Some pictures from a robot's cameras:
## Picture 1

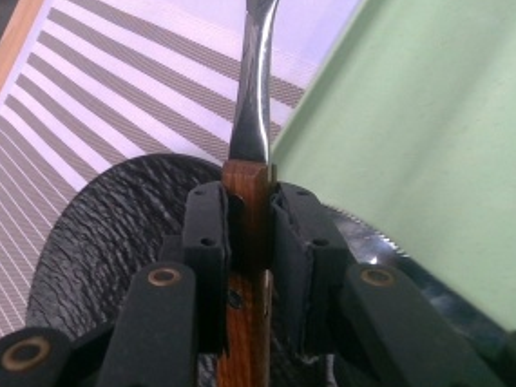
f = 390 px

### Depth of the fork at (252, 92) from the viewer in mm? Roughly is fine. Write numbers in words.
one hundred two millimetres

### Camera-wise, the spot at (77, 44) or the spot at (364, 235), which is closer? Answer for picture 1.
the spot at (364, 235)

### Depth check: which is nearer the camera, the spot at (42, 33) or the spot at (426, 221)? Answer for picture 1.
the spot at (426, 221)

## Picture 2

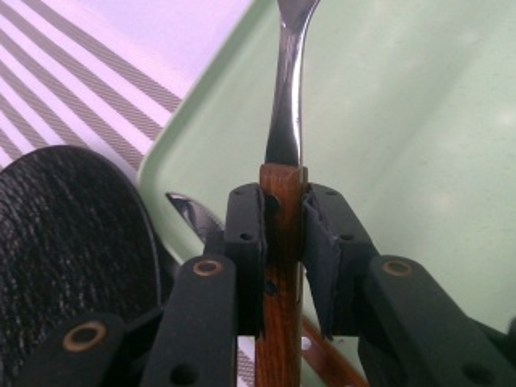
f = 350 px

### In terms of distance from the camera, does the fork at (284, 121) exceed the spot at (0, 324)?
nope

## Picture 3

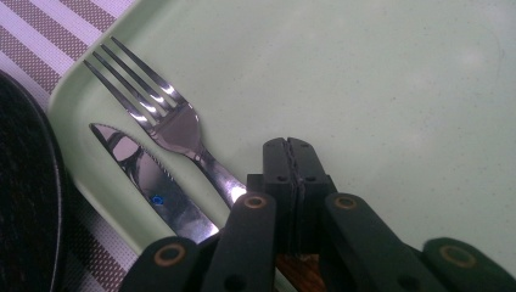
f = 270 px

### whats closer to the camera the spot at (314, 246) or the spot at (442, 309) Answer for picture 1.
the spot at (314, 246)

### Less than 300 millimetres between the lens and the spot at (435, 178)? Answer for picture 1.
yep

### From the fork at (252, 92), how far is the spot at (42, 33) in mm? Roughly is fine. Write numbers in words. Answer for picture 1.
three hundred thirty-two millimetres

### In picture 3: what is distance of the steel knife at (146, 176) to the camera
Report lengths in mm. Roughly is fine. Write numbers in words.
one hundred twenty millimetres

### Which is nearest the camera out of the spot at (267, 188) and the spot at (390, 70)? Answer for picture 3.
the spot at (267, 188)

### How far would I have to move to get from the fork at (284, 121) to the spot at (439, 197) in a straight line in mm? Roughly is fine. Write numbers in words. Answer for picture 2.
ninety-eight millimetres

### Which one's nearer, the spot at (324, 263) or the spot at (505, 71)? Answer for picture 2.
the spot at (324, 263)

